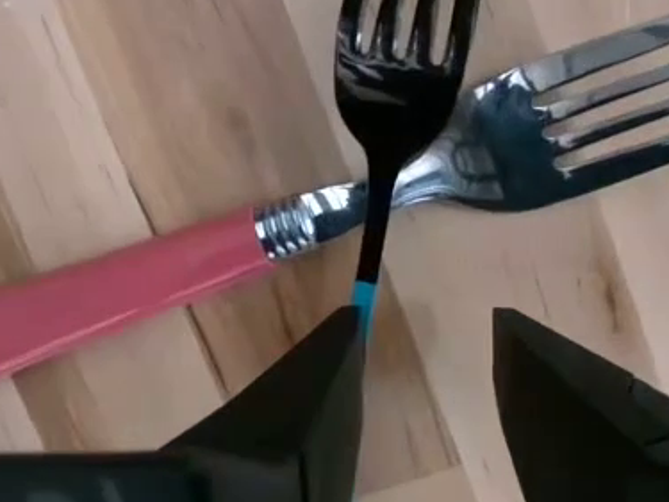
Q: In the photo, does the red-handled fork at 68,309 appear to the left of the hand? Answer in JSON.
A: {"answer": true}
Q: How far left/right must the TCP travel to sit in line with the teal-handled fork at 400,100, in centimetres? Answer in JSON. Count right as positive.
A: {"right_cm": -0.7}
Q: I need the approach-axis distance from the fingertips to the red-handled fork at 68,309. I need it in centimetres. Answer in JSON.
A: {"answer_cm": 0.8}
Q: The teal-handled fork at 400,100 relative to the end effector axis, up/down, as seen from the wrist camera, in centimetres? Answer in JSON. Use signs: + is up.
A: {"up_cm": 4.0}
Q: The teal-handled fork at 400,100 — how far ahead of the fingertips along the approach axis, in centimetres? Answer in JSON.
A: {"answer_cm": 1.6}
